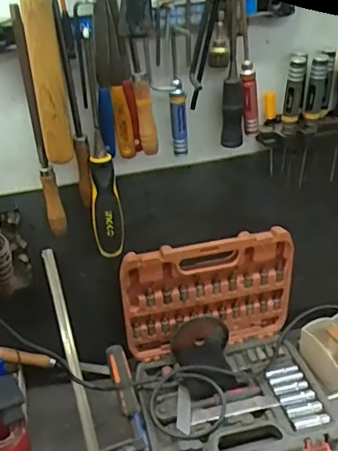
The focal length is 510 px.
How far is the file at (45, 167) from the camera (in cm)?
55.7
